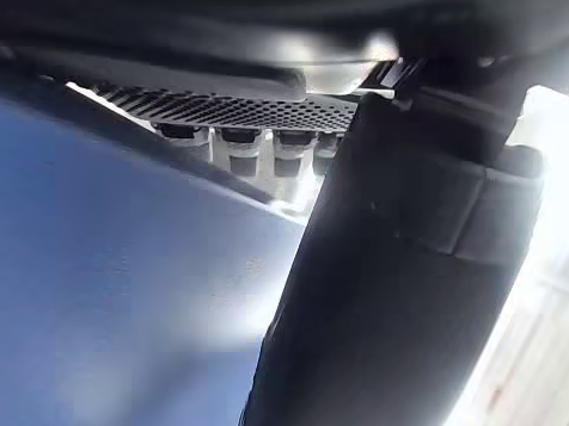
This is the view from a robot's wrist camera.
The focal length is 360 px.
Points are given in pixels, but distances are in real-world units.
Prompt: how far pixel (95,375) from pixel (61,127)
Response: approximately 64 mm

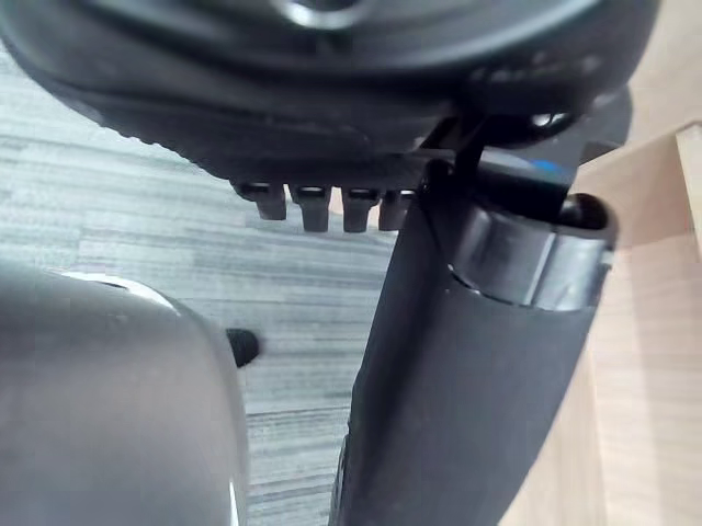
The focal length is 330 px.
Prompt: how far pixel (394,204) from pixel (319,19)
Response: approximately 87 mm

